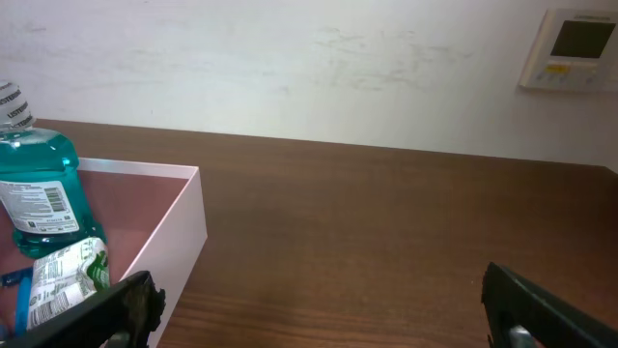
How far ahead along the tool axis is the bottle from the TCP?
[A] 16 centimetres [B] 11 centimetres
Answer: A
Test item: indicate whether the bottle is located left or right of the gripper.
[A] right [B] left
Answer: B
